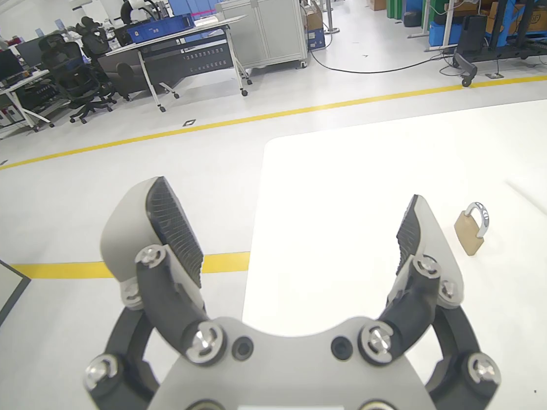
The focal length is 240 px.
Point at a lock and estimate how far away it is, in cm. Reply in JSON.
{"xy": [471, 230], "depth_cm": 27.3}
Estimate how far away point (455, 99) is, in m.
1.844
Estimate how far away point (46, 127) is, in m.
3.427
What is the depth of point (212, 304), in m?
1.050
